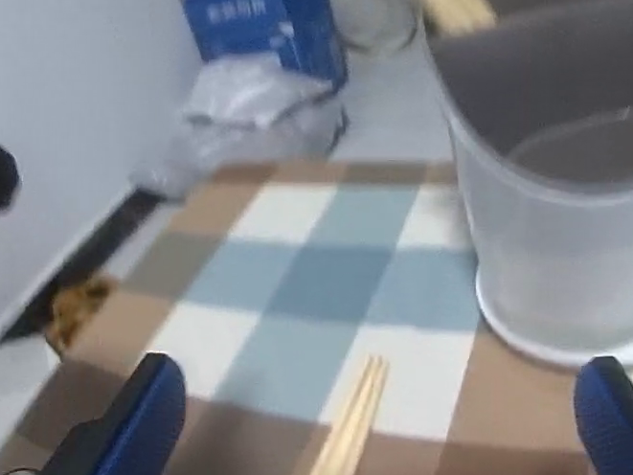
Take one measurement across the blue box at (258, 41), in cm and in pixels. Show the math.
Actual span: about 34.6 cm
Edges: (204, 59), (332, 18)
Span in pixels = sqrt((332 - 204)^2 + (59 - 18)^2) = 134 px
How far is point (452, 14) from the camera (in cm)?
22.9
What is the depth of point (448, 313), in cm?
30.5
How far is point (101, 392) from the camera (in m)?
0.30
